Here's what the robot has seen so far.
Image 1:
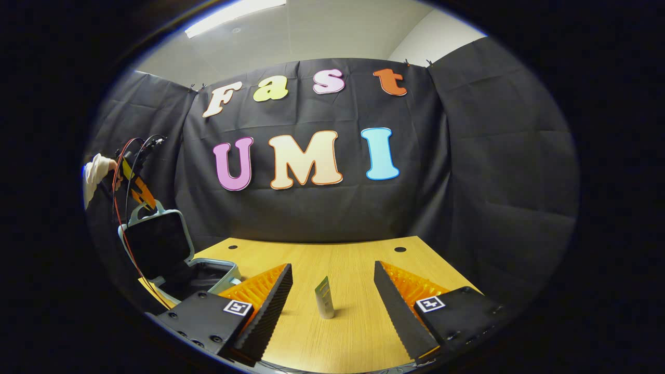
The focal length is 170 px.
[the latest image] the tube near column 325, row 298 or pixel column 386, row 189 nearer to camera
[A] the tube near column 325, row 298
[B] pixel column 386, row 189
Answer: [A]
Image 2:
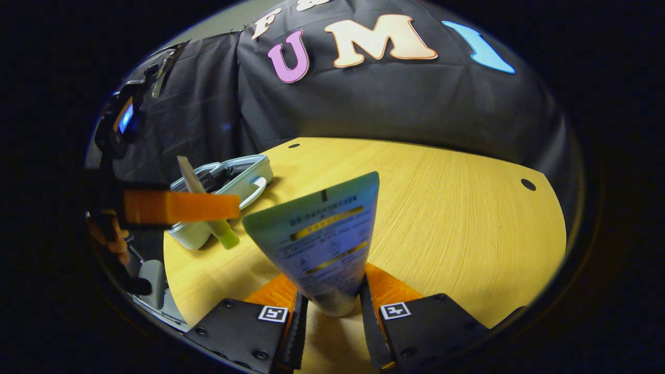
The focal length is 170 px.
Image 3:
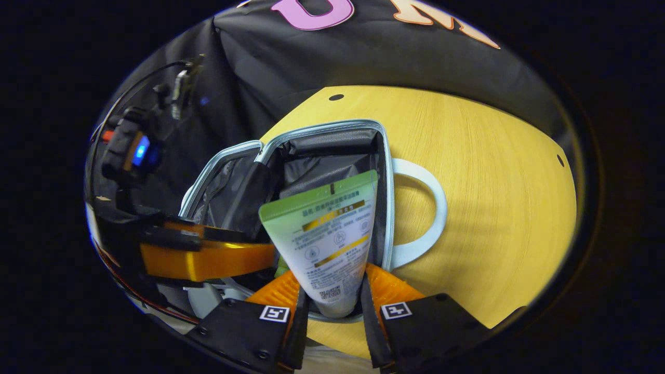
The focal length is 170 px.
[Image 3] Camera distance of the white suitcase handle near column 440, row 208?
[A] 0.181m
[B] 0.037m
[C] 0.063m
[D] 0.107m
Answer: [A]
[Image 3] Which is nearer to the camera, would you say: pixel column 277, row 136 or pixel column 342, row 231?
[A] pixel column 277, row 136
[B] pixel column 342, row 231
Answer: [B]
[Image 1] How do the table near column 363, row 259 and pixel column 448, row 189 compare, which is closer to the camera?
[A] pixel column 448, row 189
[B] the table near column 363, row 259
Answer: [B]
